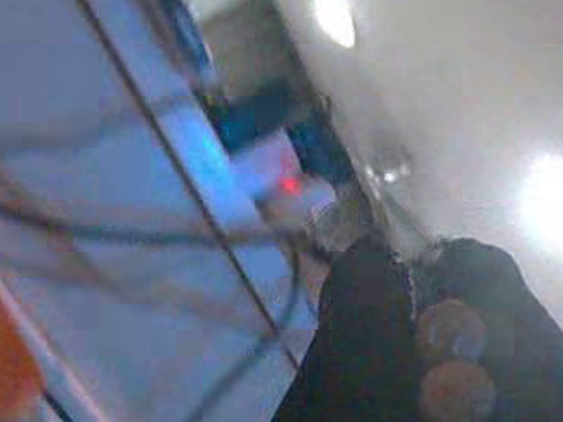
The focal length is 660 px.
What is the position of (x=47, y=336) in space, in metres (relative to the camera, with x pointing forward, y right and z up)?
(0.520, -0.176, -0.096)

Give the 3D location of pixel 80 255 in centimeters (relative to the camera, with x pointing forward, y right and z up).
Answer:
(51.0, -14.9, -3.4)

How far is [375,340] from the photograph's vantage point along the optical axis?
0.071m

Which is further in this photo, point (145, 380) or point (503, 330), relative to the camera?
point (145, 380)

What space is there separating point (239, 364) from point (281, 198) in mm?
145

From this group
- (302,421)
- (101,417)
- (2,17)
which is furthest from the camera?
(101,417)

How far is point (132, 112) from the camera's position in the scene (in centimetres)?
49.6

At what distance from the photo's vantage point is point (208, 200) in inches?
20.30

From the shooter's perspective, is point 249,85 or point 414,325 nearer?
point 414,325

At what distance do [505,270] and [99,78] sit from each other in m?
0.448

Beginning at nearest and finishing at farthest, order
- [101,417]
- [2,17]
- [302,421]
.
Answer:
[302,421], [2,17], [101,417]

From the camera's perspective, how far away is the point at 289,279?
54.5 cm

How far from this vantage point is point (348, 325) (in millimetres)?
73

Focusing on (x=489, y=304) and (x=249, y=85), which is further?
(x=249, y=85)

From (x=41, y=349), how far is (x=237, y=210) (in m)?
0.181

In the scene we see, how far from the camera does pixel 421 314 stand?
0.076m

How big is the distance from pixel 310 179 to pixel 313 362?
506mm

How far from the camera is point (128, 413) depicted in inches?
21.59

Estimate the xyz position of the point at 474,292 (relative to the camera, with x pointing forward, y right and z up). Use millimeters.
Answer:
(78, 23, -10)

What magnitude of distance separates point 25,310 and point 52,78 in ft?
0.566

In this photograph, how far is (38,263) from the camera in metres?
0.505

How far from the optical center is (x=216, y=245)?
1.752 feet
